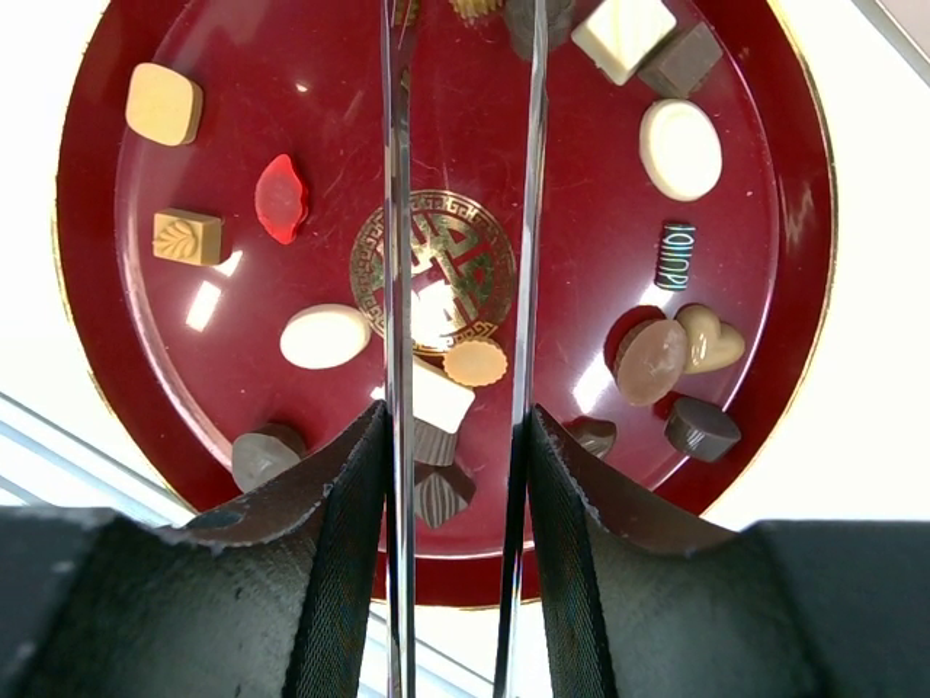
Where should a robot be, left or right of the plate @ [179, 338], to push it away from the side edge of the picture it's nearest?
left
Which way should the tan square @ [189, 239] slide to get farther from the centre of the photo, left or right?
left
Does the tan square come after or before the image centre in a right-to-left scan?
after
